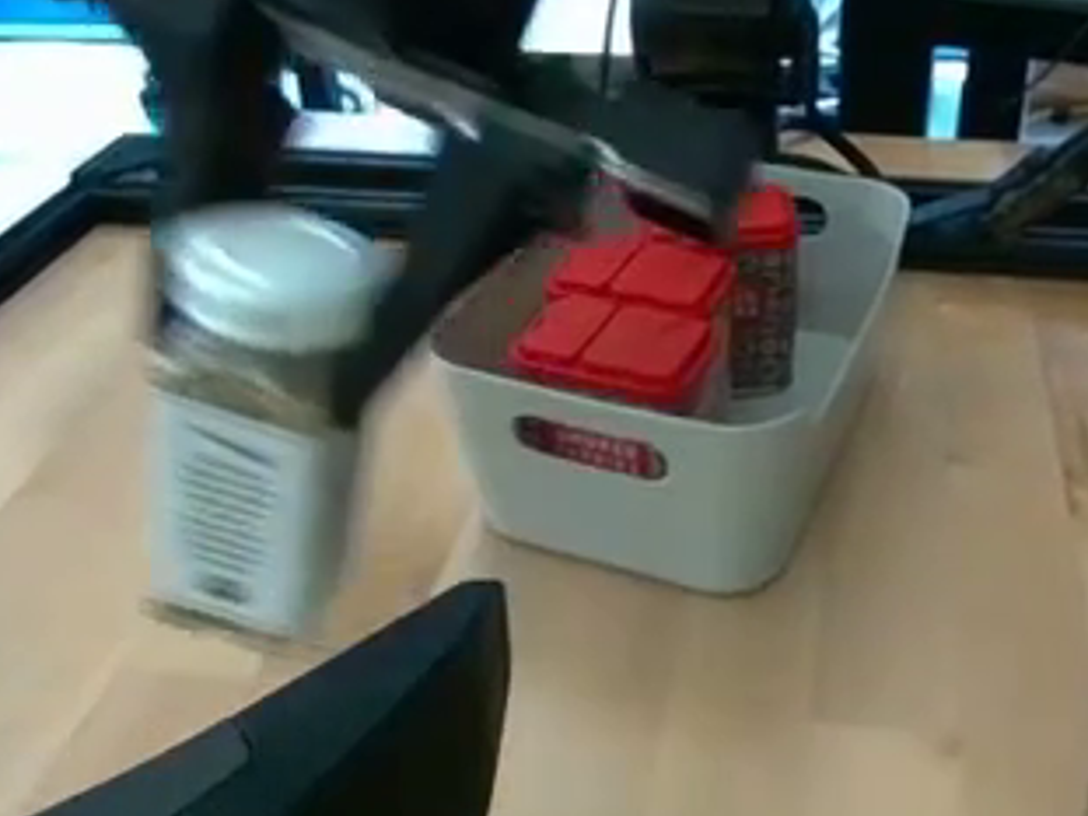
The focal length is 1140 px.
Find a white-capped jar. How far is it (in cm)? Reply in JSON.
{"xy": [267, 267], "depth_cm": 25.3}
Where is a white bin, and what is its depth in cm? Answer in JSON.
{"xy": [701, 523], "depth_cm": 38.4}
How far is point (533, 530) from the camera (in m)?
0.420
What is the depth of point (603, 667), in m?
0.384
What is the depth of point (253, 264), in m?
0.253
